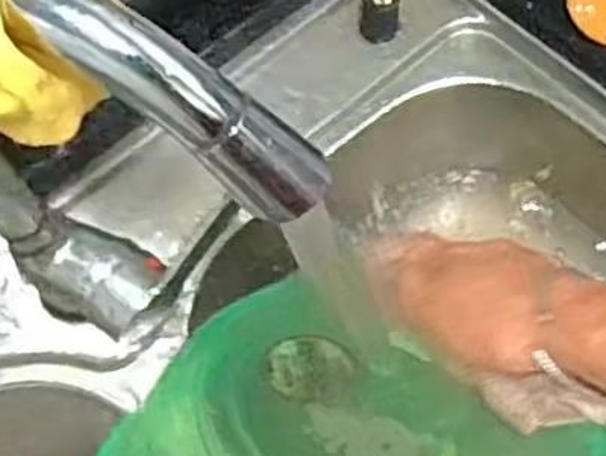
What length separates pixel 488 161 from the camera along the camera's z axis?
28.01 inches

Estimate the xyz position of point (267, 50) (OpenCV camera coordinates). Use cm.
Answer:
(-2.4, -12.4, 63.6)

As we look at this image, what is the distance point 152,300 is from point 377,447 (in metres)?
0.172

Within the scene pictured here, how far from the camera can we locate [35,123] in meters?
0.287

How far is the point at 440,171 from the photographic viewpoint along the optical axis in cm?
71.2

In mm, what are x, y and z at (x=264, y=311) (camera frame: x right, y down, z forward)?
(-18, 42, 476)

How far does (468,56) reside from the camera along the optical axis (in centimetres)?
62.0

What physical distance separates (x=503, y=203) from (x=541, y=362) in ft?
1.039

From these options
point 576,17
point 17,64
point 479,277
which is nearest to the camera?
point 17,64

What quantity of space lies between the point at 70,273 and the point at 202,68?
0.869 feet

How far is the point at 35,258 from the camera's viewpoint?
1.725 ft

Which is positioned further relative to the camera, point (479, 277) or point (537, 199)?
point (537, 199)

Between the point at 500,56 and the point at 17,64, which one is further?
the point at 500,56

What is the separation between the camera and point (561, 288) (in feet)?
1.345

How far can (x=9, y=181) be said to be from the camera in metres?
0.476

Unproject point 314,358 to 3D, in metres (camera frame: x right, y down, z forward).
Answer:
(0.006, 0.061, 0.438)

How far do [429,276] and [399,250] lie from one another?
0.150 ft

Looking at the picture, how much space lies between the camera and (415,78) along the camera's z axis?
0.621m

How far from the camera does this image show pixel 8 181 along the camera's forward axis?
0.476 metres

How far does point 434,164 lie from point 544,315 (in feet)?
1.037

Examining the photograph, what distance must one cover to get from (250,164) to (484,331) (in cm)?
17.9

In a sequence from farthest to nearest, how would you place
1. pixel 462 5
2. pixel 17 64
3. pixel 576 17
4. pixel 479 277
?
pixel 462 5 > pixel 576 17 > pixel 479 277 > pixel 17 64

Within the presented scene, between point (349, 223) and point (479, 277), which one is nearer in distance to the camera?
point (479, 277)
